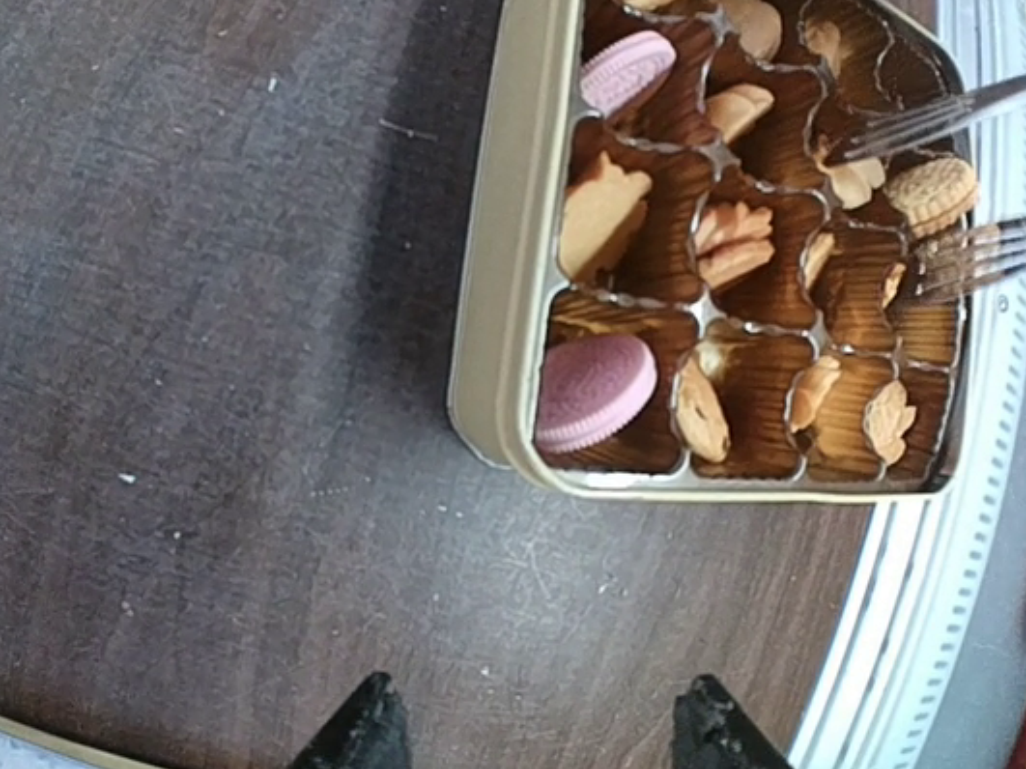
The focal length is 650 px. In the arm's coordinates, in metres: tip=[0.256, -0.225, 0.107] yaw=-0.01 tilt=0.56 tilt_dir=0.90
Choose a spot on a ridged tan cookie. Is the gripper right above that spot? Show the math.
Ridged tan cookie: pixel (934, 190)
Where the gripper would land: (418, 548)
Gap right in the picture ≈ 0.172 m
Gap up in the picture ≈ 0.121 m
Picture right, in the arm's axes = (cos(yaw), sin(yaw)) = (cos(-0.01), sin(-0.01)) = (1.000, -0.010)
Picture up, in the arm's axes = (-sin(yaw), cos(yaw)) = (0.010, 1.000)
Move = gap right × picture right + gap up × picture up = 0.172 × (1.000, -0.010) + 0.121 × (0.010, 1.000) = (0.173, 0.119) m
Goal = tip + move = (0.256, -0.225) + (0.173, 0.119) = (0.429, -0.106) m
Length of the move = √(0.173² + 0.119²) = 0.210 m
Lined up (within 0.02 m)? 0.210 ≥ 0.02, so no
